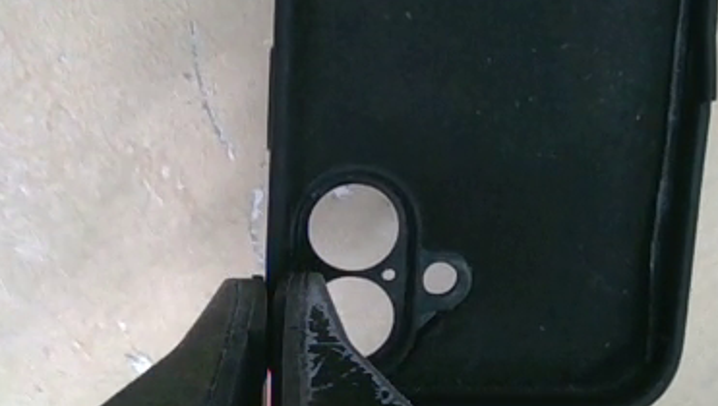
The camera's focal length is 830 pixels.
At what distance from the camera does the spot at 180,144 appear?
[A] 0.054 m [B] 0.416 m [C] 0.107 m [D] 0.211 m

[D]

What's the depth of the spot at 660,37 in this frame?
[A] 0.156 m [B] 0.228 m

[A]

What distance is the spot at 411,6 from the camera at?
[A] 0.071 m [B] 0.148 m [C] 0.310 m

[B]

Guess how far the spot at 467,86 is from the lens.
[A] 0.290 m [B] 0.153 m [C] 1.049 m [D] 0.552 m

[B]

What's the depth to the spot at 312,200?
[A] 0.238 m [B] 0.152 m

[B]

